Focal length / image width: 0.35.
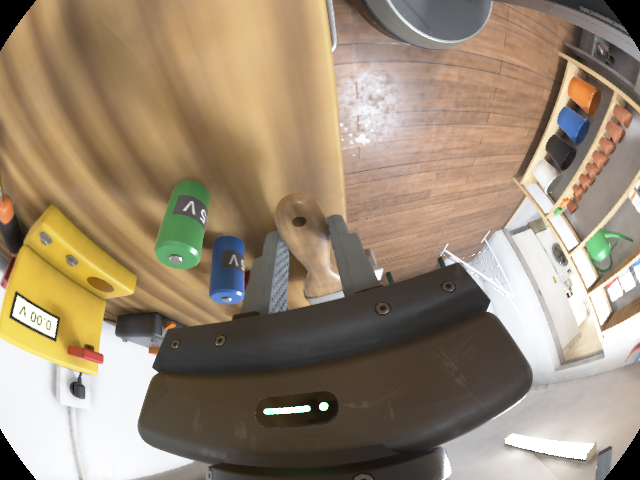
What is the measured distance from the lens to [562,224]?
1.193 m

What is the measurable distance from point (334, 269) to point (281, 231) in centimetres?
7.6

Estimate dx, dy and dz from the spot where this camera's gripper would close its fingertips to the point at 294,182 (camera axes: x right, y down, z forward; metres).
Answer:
(-0.010, -0.041, 0.013)

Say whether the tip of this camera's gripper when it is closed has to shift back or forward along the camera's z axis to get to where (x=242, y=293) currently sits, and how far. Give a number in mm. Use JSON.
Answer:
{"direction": "forward", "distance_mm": 25}

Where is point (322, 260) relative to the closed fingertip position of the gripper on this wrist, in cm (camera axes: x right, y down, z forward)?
(1.1, 1.8, 1.5)

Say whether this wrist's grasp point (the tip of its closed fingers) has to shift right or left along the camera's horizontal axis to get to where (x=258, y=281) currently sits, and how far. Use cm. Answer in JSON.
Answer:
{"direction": "left", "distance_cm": 2.1}

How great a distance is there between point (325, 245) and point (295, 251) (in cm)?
2.1

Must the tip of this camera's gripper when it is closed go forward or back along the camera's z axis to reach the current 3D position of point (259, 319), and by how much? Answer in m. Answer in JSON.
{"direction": "back", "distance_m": 0.087}

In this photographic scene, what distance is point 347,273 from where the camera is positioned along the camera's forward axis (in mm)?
94

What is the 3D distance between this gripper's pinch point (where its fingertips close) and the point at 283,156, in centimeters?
5.7

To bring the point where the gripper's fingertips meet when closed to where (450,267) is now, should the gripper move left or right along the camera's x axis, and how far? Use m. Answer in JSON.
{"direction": "right", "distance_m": 0.050}

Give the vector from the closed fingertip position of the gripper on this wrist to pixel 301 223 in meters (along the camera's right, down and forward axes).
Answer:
(-0.002, -0.007, -0.021)

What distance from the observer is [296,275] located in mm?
287

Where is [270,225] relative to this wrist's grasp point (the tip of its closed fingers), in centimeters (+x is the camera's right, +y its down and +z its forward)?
(-3.6, -1.0, 4.8)

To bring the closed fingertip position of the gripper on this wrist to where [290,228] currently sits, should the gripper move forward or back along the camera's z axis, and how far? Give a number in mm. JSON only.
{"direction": "back", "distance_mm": 22}

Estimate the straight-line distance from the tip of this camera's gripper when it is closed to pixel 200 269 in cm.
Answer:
16.2

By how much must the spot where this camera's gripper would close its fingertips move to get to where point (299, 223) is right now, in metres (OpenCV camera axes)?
(-0.003, -0.007, -0.021)

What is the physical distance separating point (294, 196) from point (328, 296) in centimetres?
13.5

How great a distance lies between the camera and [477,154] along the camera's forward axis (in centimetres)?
123.2

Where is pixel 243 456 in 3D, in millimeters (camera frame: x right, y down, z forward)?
(-15, 43, 28)
